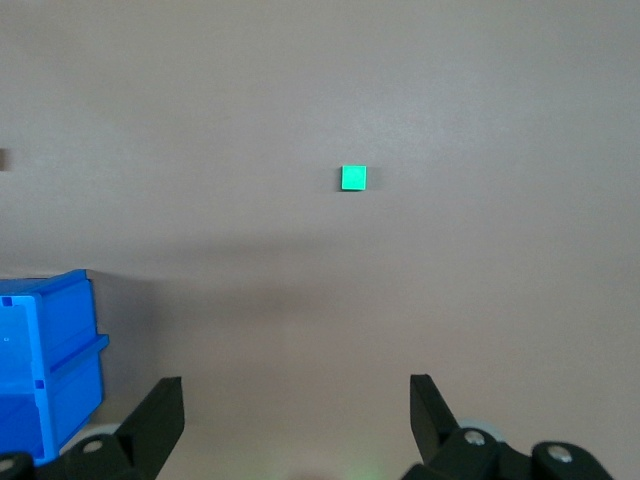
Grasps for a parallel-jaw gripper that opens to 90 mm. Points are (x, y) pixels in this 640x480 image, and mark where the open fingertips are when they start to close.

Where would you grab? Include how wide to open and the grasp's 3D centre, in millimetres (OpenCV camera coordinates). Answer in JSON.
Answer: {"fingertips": [[336, 178], [370, 178]], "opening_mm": 53, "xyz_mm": [48, -97, 597]}

